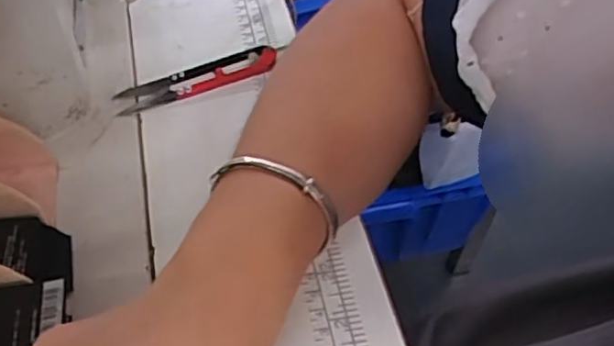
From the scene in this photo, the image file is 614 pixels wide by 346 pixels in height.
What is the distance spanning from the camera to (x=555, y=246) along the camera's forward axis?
1213 millimetres

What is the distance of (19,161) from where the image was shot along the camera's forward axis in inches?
14.13

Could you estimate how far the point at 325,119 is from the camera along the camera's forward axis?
12.67 inches

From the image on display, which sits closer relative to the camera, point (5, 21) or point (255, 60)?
point (5, 21)

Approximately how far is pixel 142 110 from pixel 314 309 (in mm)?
168

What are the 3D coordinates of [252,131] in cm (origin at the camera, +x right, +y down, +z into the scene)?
(-2.7, -2.0, 31.7)

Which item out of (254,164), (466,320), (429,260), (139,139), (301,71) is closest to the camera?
(254,164)

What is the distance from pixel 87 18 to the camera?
1.389ft

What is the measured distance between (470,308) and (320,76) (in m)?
0.23

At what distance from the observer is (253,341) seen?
0.25 m

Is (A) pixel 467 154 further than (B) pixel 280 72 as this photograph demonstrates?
Yes

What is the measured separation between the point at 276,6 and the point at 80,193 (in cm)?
19.9

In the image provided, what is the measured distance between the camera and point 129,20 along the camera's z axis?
18.09 inches

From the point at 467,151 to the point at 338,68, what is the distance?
19.10 inches

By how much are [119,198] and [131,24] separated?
0.16 m

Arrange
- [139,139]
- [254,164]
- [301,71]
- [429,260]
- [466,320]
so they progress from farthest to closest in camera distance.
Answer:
[429,260] → [466,320] → [139,139] → [301,71] → [254,164]

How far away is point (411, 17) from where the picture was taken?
1.155 ft

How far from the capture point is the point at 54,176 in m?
0.36

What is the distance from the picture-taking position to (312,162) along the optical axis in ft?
1.01

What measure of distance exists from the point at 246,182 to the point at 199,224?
0.03 metres

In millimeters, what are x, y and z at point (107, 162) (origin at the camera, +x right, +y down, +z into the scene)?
(-118, -6, 375)

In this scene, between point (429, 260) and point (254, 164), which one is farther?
point (429, 260)

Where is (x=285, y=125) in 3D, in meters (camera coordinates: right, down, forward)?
(-0.011, -0.023, 0.315)
